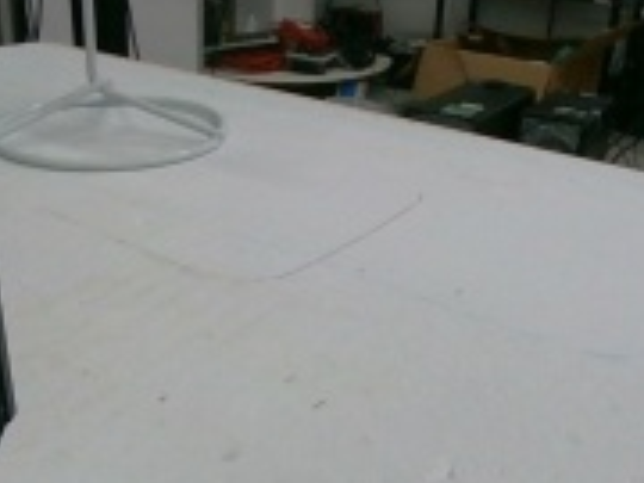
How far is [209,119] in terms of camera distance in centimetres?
48.2

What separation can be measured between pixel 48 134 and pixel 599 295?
0.316m

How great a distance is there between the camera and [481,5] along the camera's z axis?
10.845 ft

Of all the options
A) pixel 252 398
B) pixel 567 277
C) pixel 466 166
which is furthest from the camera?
pixel 466 166

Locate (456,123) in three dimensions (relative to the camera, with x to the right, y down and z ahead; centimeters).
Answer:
(28.2, -24.9, 165.3)

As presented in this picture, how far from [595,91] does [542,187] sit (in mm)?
2561

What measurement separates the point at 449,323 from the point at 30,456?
140 mm

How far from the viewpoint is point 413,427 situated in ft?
0.704

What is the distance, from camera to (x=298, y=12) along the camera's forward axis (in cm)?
328.0

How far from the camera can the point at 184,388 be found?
0.743 feet

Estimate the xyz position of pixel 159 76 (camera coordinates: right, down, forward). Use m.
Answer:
(-0.125, -0.126, 0.591)

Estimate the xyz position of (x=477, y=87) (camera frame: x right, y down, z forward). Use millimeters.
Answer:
(379, -377, 1918)

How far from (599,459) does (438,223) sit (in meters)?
0.158

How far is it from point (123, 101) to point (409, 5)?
3.156 metres

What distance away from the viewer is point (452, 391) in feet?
0.757

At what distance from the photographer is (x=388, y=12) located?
351.8 centimetres

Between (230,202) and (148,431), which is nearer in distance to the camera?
(148,431)

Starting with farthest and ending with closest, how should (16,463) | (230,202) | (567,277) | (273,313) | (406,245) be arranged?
(230,202) → (406,245) → (567,277) → (273,313) → (16,463)

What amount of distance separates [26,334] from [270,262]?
9.7 cm

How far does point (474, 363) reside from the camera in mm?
246

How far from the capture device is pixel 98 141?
1.434 ft

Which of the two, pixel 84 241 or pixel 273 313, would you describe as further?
pixel 84 241
